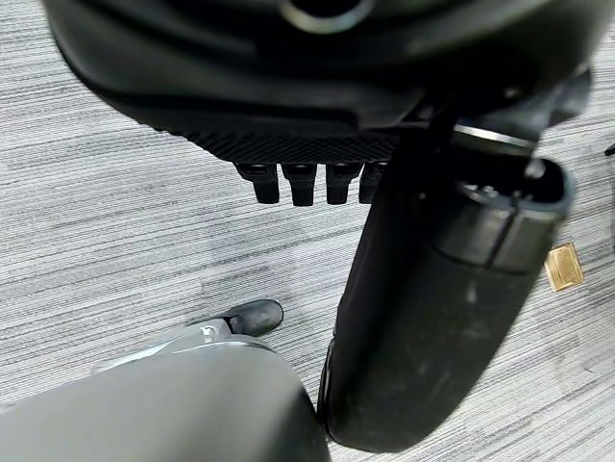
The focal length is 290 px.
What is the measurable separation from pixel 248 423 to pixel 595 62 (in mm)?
1381

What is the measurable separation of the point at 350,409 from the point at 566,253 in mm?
954

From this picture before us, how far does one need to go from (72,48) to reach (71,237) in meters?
0.643

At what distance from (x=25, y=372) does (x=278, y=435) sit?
2.201 feet

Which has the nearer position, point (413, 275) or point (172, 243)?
point (413, 275)

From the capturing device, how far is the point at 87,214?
542mm

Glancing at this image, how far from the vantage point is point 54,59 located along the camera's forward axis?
0.556 m

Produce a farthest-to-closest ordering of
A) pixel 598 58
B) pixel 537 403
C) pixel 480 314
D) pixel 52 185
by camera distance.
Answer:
pixel 598 58
pixel 537 403
pixel 52 185
pixel 480 314

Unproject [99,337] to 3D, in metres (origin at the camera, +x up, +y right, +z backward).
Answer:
(-0.170, -0.405, -0.527)

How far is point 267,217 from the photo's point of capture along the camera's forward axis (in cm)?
60.9

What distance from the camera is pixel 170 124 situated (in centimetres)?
6.1

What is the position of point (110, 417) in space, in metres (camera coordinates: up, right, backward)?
(-0.043, -0.052, -0.072)

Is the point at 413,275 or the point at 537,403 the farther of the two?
the point at 537,403

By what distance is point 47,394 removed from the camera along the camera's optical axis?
82mm

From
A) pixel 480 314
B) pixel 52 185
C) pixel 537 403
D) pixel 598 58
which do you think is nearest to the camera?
pixel 480 314

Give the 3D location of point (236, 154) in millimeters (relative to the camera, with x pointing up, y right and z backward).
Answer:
(25, -25, -83)

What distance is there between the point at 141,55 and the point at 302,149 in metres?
0.040

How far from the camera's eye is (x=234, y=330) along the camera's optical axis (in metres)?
0.539

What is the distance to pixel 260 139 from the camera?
0.236ft

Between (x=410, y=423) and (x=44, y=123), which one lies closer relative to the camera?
(x=410, y=423)

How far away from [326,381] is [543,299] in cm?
86.3

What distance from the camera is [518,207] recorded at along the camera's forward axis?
44 mm

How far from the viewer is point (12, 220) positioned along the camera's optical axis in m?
0.516
